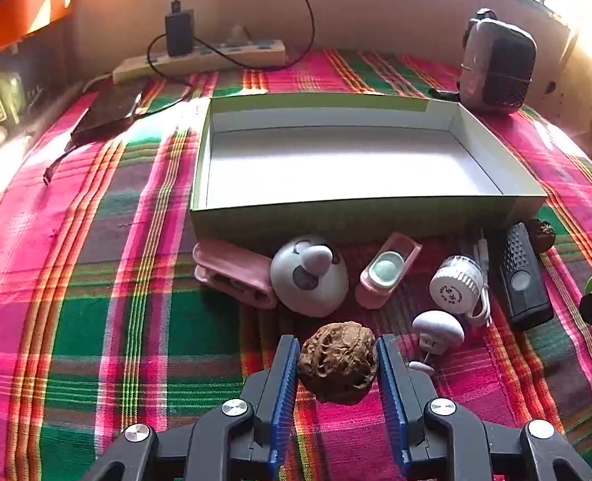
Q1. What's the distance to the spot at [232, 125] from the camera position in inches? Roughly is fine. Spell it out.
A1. Eleven inches.

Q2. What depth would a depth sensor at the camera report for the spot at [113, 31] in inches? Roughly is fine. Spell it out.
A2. Seventeen inches.

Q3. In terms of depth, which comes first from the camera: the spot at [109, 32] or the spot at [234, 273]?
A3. The spot at [234, 273].

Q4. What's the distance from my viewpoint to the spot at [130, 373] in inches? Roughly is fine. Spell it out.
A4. Five inches.

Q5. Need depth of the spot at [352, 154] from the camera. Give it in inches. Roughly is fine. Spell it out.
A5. Ten inches.

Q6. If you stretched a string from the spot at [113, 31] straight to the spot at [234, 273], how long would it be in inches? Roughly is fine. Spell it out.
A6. Twenty-two inches.

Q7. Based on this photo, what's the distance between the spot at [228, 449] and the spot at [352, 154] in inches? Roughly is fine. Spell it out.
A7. Nine inches.

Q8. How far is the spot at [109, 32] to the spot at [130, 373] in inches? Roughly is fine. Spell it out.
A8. Twenty-three inches.

